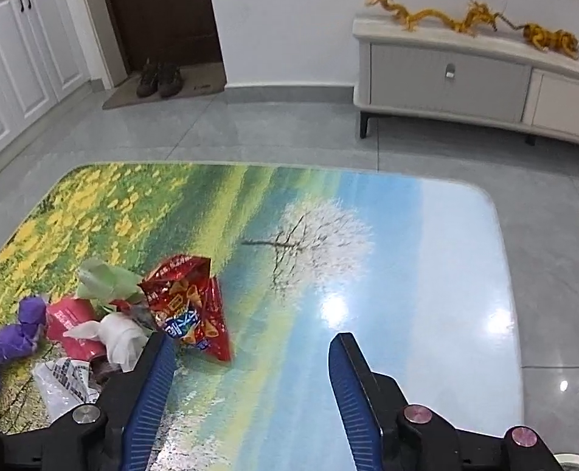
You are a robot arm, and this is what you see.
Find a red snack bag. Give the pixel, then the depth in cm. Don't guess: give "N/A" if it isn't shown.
(188, 306), 26.2cm
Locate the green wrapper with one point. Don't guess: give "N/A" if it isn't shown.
(106, 277)
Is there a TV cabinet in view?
Yes.
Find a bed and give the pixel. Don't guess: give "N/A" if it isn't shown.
N/A
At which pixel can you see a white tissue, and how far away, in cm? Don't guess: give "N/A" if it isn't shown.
(121, 339), 23.3cm
